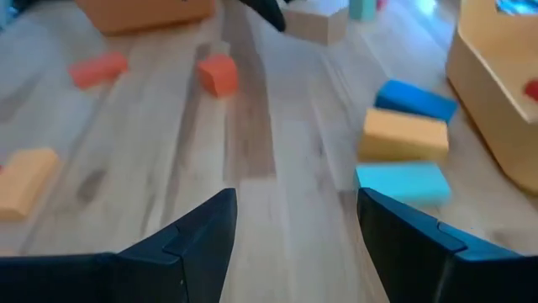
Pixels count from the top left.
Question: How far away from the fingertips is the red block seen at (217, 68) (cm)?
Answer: 20.6cm.

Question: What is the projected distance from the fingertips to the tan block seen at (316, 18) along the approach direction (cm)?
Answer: 18.4cm.

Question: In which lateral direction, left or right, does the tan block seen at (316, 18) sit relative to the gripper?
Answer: Right.

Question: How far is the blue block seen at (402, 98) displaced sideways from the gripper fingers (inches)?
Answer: Right: 3.9in.

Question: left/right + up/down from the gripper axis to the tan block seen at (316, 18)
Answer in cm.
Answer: Right: 2.8cm, then up: 8.3cm.

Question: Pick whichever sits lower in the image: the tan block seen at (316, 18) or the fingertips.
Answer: The fingertips.

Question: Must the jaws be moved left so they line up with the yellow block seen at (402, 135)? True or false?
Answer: False.

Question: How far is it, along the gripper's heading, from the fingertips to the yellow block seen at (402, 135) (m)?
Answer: 0.099m.

